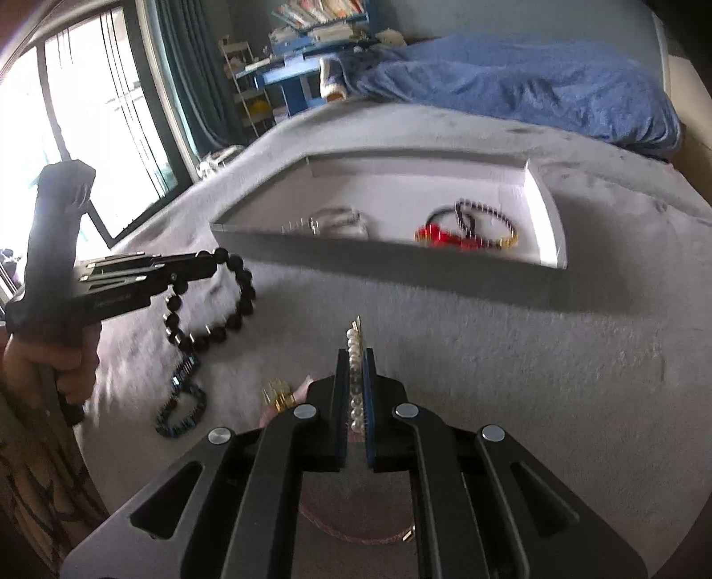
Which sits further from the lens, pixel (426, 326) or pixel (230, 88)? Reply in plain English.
The farther one is pixel (230, 88).

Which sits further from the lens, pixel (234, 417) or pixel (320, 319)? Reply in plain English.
The farther one is pixel (320, 319).

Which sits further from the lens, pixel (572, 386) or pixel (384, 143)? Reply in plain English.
The farther one is pixel (384, 143).

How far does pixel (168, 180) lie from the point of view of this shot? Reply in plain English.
I'd estimate 164.3cm.

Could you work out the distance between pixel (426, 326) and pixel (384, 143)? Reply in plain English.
roughly 41.1cm

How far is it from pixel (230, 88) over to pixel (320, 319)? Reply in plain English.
My estimate is 228.0cm.

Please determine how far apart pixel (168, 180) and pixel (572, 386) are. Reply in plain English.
I get 237.2cm.

